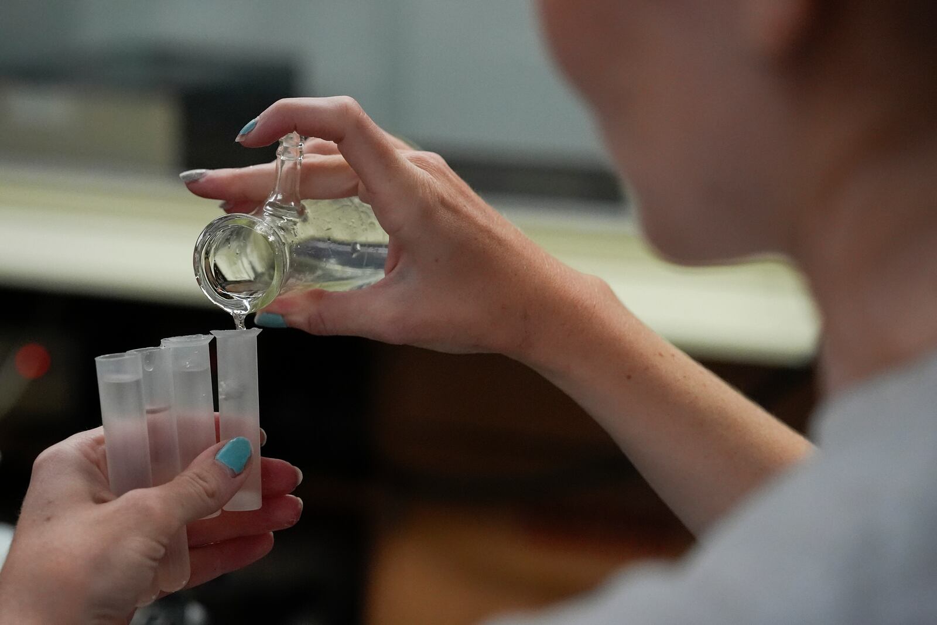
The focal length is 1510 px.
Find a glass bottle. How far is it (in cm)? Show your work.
Pixel: (289, 245)
Edge pixels: (195, 269), (377, 220)
Size in the image = √((377 − 195)² + (269 − 220)²) = 188 px
Real size ≈ 8.1 cm
Distance = focal length × real size / size in the image = 1510 × 8.1 / 188 = 65.1 cm
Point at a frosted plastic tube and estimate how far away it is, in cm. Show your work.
Pixel: (164, 454)
Edge pixels: (154, 348), (175, 590)
Size in the image = √((175 − 154)² + (590 − 348)²) = 243 px
Real size ≈ 9.6 cm
Distance = focal length × real size / size in the image = 1510 × 9.6 / 243 = 59.7 cm
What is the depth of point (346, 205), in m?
0.671
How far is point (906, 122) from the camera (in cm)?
44.4
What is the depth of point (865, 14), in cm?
43.7
